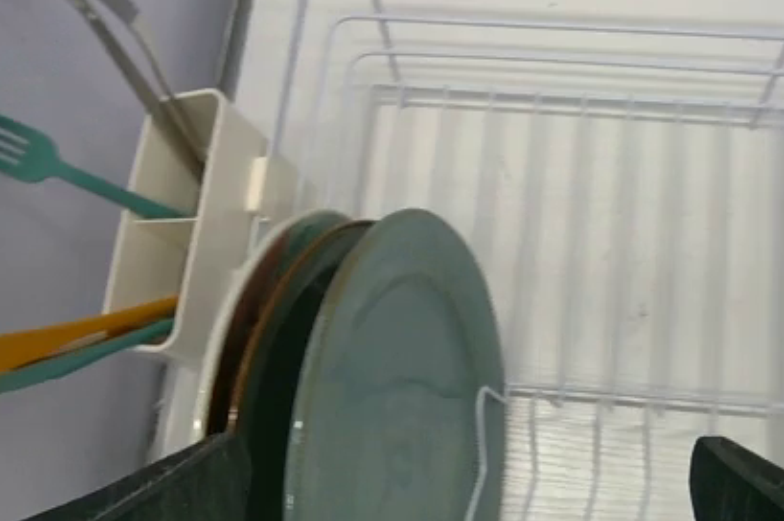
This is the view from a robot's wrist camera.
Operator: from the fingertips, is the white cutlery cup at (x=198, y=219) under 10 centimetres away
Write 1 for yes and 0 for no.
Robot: 0
